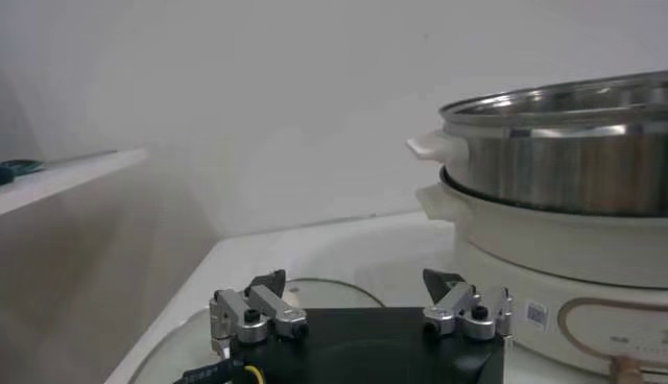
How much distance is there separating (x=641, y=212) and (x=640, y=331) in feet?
0.30

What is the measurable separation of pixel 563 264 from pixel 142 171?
69.9cm

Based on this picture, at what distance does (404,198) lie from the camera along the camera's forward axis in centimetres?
69.6

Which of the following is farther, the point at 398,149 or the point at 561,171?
the point at 398,149

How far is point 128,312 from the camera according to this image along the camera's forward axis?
767 millimetres

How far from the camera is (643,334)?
0.797 feet

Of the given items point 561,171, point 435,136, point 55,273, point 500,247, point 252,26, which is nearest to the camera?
point 561,171

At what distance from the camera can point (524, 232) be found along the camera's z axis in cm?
27.0

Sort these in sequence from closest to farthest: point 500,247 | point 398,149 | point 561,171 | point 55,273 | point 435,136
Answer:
point 561,171 → point 500,247 → point 435,136 → point 398,149 → point 55,273

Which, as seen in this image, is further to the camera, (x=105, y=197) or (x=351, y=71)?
(x=105, y=197)

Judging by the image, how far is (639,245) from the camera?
228mm

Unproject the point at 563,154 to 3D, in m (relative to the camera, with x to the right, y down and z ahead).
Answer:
(0.155, -0.028, 0.233)

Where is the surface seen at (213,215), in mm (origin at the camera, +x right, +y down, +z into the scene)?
(-254, 41, 702)

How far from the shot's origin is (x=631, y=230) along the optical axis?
0.740ft

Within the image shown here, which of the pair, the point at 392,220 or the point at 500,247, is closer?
the point at 500,247

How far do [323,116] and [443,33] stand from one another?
0.26 metres

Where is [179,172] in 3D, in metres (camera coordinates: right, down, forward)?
(-0.312, -0.044, 0.674)

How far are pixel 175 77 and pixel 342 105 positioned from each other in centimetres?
30.8

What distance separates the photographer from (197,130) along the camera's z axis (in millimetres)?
649

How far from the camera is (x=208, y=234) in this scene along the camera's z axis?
715mm

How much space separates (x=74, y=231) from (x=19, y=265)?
153mm

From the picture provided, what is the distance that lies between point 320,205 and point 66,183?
0.41 metres

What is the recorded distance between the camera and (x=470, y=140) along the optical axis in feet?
0.97
